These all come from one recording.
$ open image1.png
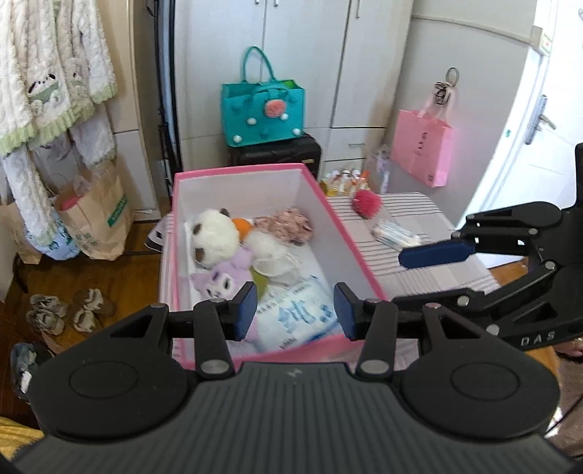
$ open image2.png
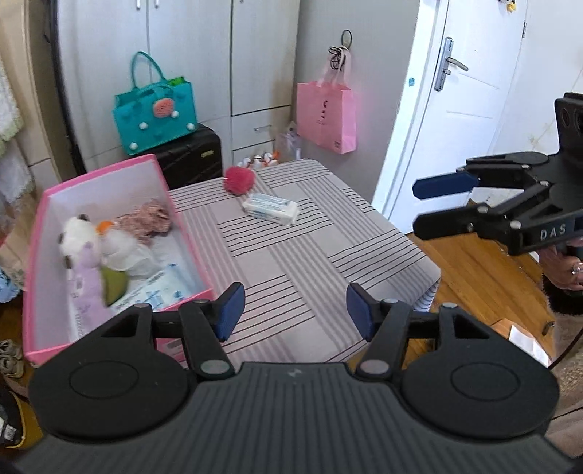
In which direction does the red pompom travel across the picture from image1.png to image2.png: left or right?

left

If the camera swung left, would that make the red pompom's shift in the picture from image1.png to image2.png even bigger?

no

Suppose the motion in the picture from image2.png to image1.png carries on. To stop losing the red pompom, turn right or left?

right

